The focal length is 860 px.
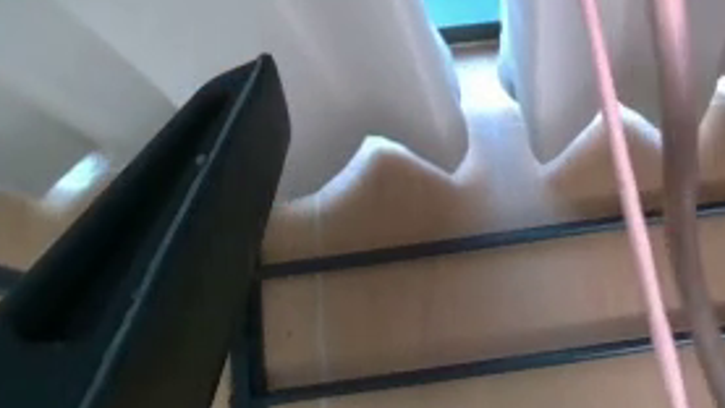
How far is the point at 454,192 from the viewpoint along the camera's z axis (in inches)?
46.88

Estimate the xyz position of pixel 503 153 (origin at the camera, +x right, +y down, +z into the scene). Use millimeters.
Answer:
(197, -71, 1188)

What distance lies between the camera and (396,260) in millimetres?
1184

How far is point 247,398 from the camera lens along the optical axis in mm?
1170

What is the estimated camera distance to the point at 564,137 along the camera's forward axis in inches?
42.49

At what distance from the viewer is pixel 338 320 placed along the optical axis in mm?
1187

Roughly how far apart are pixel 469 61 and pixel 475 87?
0.043 m

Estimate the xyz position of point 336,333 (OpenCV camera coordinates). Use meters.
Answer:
(-0.029, 0.168, 1.184)

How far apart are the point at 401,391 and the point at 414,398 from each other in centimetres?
2.0

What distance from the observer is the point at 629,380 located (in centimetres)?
108.7

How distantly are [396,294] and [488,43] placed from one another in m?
0.381

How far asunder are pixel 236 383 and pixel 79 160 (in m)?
0.391

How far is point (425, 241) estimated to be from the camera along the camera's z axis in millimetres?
1182

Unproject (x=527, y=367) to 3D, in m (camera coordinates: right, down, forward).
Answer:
(0.213, 0.210, 1.111)

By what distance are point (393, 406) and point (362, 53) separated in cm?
49.7

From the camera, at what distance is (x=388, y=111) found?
1.036 m

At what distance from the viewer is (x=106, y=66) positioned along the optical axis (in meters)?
0.881

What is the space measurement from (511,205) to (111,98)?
1.701ft
